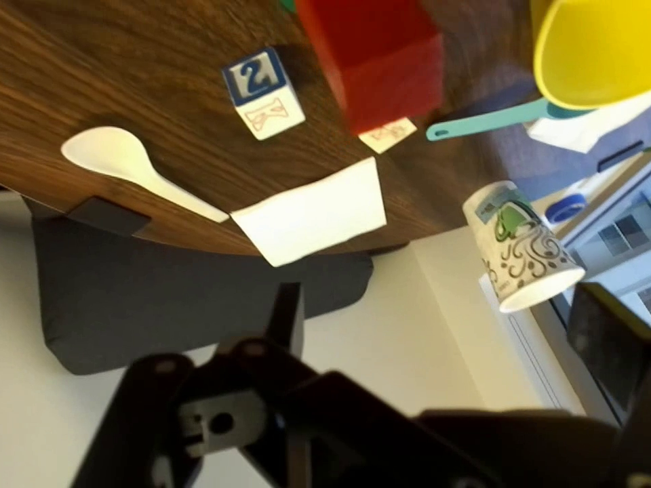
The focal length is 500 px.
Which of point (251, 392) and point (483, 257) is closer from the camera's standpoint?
point (251, 392)

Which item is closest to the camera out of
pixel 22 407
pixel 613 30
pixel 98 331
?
pixel 613 30

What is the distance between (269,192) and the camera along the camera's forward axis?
1.271 ft

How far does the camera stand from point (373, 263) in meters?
1.898

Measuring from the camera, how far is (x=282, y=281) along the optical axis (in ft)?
4.822

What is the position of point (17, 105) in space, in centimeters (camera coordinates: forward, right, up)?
(25.0, -15.1, 6.8)

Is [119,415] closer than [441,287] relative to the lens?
Yes

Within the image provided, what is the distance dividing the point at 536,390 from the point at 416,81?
1.635 m

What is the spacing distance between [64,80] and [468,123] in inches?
10.36

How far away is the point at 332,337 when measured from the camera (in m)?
1.746

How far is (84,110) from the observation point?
265 millimetres

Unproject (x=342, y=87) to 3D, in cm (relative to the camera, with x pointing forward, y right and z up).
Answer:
(13.4, 0.5, 4.2)

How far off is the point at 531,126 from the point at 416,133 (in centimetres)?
9.5

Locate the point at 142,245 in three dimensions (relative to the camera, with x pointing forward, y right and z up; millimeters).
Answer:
(1388, -502, -5)

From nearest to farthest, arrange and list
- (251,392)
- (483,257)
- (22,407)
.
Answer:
(251,392), (483,257), (22,407)

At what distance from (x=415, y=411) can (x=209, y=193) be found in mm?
1502

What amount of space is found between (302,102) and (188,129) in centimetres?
7.1

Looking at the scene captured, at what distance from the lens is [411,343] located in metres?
1.787

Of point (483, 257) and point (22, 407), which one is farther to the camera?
point (22, 407)

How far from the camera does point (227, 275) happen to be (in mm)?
1405

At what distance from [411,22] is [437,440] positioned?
105 millimetres

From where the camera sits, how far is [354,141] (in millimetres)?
366

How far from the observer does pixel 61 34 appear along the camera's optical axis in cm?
22.5
